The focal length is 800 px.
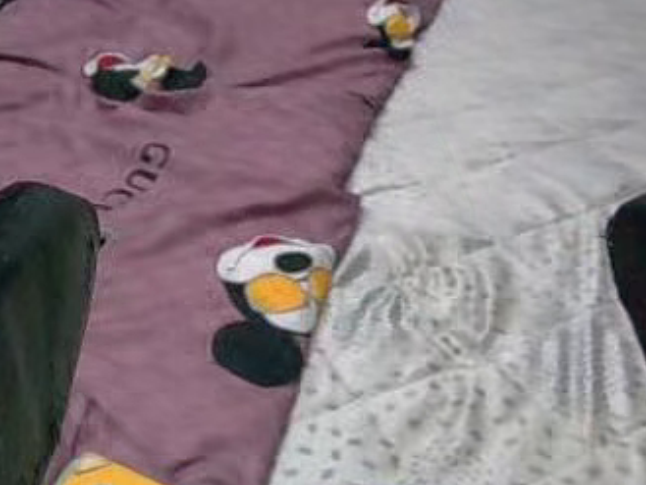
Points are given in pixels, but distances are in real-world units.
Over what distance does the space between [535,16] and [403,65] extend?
0.27 metres

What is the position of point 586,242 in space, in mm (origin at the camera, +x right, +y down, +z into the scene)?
(212, -1, 657)

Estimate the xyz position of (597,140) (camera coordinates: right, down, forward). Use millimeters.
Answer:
(270, -102, 793)

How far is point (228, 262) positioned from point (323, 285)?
0.07 metres

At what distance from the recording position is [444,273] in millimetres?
613

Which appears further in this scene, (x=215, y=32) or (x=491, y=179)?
(x=215, y=32)

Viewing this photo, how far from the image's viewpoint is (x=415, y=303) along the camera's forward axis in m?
0.58

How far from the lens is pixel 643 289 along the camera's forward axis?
99 mm

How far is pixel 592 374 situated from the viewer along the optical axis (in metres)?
0.54

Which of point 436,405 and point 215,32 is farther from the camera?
point 215,32

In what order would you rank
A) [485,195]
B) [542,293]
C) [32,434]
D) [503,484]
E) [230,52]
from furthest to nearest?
[230,52] → [485,195] → [542,293] → [503,484] → [32,434]

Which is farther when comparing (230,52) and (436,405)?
(230,52)

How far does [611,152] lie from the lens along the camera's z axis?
77.8 cm

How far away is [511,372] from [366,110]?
0.32m

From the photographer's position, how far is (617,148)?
0.78 metres

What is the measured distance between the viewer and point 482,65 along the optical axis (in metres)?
0.91

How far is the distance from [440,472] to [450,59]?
56.2 centimetres

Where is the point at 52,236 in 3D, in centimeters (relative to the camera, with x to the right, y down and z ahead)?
(-2.9, -0.1, 8.5)

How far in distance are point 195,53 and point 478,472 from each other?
507mm

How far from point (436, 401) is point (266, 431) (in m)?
0.11

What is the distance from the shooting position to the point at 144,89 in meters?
0.72

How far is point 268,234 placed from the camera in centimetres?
58.4

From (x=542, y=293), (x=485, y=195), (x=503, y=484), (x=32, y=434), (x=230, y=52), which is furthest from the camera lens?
(x=230, y=52)
